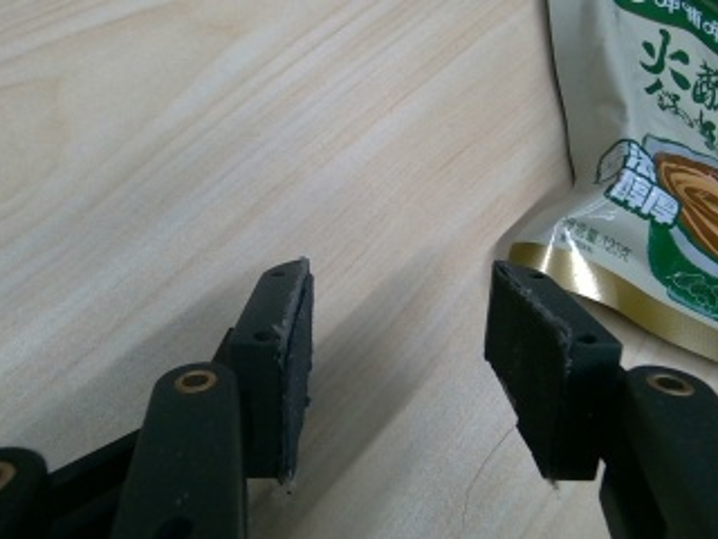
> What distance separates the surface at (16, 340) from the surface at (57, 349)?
9 millimeters.
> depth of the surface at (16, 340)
107 millimeters.
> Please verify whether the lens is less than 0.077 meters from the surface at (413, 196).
Nope.
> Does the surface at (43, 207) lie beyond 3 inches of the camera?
Yep.
